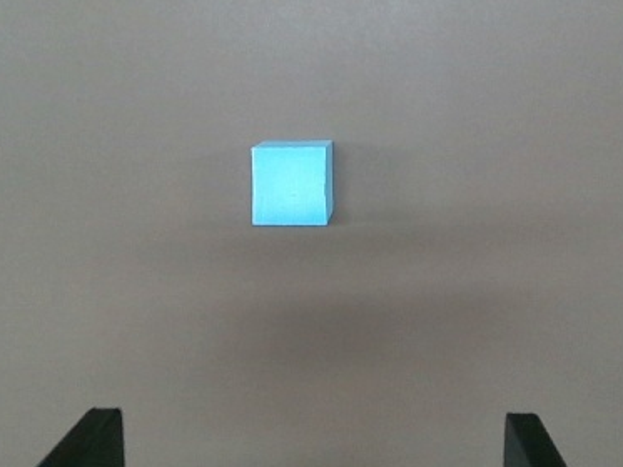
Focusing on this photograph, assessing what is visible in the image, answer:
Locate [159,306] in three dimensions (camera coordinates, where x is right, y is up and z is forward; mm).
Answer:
(-136, -65, 603)

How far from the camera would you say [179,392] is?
24.51 inches

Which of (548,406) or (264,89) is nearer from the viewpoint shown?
(264,89)

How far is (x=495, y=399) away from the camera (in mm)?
590

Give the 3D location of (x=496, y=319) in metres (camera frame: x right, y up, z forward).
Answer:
(0.165, -0.076, 0.571)

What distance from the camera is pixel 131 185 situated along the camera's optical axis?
0.578 meters

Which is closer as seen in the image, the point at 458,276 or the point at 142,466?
the point at 458,276

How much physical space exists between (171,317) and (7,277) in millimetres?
154

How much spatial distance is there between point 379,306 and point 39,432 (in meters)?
0.349

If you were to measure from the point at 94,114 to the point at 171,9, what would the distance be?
4.46 inches

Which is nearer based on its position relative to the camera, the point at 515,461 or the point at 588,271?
the point at 515,461

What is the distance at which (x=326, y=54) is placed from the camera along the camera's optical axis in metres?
0.530

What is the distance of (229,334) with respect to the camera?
1.978 ft

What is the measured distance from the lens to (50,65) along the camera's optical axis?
0.558 metres

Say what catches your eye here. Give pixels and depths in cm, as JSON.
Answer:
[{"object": "blue block", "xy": [293, 185], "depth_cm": 49.7}]

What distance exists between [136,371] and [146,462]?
0.093 m

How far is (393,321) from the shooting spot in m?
0.583

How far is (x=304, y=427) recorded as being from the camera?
2.027ft
